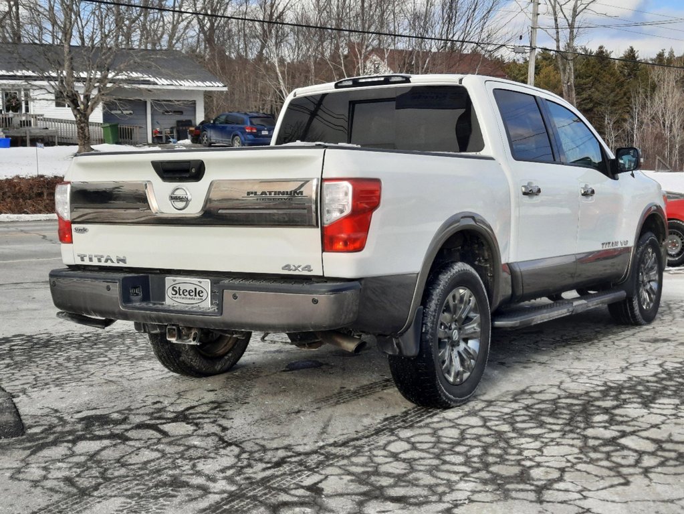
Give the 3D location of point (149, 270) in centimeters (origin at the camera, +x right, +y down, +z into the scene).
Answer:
(-108, 8, 472)

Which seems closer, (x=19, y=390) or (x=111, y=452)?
(x=111, y=452)

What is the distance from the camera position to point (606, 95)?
73.1 m

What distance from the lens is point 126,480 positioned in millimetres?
3777

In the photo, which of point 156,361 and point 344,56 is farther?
point 344,56

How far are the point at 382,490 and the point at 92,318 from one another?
2197 mm

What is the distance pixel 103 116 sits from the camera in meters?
42.9

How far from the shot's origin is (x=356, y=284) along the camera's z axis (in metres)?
4.14

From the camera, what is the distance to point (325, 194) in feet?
13.4

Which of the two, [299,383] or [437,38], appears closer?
[299,383]

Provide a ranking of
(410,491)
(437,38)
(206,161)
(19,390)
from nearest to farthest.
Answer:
(410,491) → (206,161) → (19,390) → (437,38)

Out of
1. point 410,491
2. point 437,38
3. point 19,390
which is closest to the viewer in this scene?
point 410,491

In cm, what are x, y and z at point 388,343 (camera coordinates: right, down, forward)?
(25, 46, 446)

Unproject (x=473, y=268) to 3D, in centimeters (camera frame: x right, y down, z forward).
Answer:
(84, 7, 534)

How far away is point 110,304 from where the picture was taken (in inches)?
182

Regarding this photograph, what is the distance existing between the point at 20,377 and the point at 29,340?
1.22m

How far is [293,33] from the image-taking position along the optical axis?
120ft

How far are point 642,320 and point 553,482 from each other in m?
4.04

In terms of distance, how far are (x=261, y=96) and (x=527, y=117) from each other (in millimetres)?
43324

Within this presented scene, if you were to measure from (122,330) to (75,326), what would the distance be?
1.56ft

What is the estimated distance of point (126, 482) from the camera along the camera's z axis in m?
3.75

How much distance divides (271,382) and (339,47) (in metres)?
28.8

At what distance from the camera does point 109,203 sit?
476 cm
